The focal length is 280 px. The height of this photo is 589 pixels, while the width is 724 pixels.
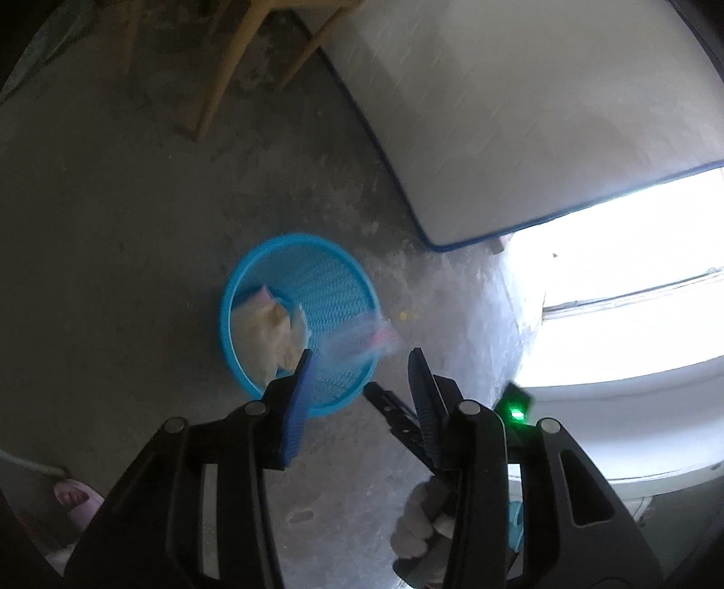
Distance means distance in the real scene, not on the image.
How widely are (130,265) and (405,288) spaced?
2.372 ft

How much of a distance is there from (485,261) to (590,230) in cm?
187.6

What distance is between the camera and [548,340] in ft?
5.500

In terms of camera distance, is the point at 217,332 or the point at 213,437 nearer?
the point at 213,437

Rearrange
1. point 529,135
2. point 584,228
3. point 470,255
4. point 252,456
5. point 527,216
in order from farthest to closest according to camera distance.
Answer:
point 584,228
point 470,255
point 527,216
point 529,135
point 252,456

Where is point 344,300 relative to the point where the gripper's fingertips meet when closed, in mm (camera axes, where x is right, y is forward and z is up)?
(-33, 347, 14)

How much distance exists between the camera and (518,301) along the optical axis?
1.529 meters

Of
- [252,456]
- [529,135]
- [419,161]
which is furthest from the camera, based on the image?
[419,161]

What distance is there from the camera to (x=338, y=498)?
21.84 inches

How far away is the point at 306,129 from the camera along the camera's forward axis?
0.693m

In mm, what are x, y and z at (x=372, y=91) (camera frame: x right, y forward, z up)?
(30, 773, 665)

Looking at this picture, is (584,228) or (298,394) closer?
(298,394)

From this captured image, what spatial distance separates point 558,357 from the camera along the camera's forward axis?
57.49 inches

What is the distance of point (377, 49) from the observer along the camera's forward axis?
0.672 m

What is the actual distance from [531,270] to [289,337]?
2017mm

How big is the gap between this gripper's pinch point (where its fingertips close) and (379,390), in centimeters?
13.9

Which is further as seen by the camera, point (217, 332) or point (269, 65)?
point (269, 65)

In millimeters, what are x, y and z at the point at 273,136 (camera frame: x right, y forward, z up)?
(-234, 620, 394)

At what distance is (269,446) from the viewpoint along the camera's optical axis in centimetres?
7.0

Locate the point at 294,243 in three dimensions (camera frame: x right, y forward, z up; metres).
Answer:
(-0.097, 0.376, 0.062)

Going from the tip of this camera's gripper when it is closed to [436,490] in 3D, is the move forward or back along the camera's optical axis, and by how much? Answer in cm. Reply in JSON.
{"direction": "forward", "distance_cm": 6.1}

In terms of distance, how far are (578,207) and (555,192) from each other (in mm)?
84

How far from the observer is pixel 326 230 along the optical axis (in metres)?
0.684

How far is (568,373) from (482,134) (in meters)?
1.428

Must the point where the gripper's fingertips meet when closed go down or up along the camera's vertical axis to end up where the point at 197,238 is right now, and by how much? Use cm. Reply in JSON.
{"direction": "up", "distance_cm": 13.2}

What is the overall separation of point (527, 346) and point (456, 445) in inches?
73.36

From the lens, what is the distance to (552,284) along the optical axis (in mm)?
2216
